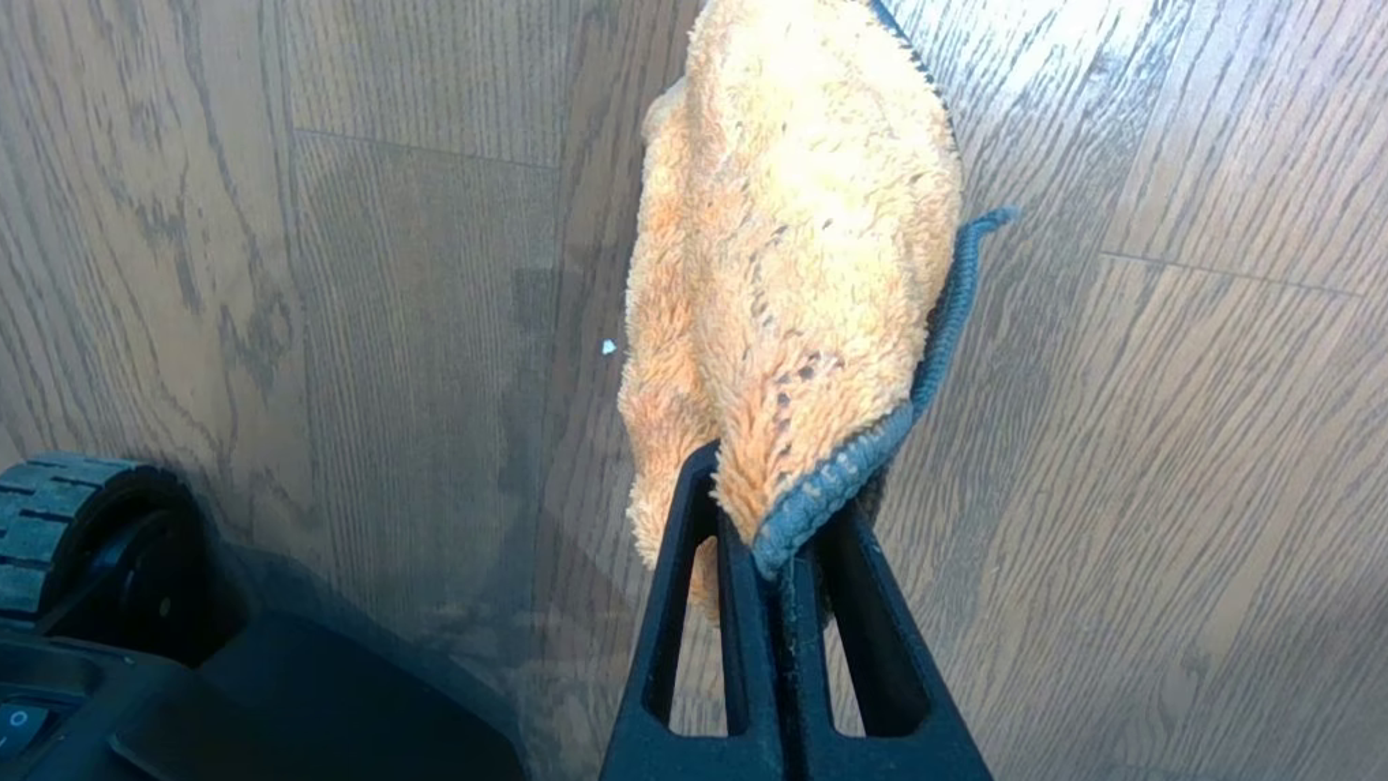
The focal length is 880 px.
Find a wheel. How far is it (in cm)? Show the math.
Pixel: (62, 502)
Edges: (9, 468), (78, 582)
Apparent size = sqrt((78 - 9)^2 + (582 - 468)^2) = 133 px
True size ≈ 6.5 cm
Depth = focal length * true size / apparent size = 880 * 6.5 / 133 = 43.0 cm
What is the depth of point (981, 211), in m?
0.41
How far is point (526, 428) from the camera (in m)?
0.47
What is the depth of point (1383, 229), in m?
0.40
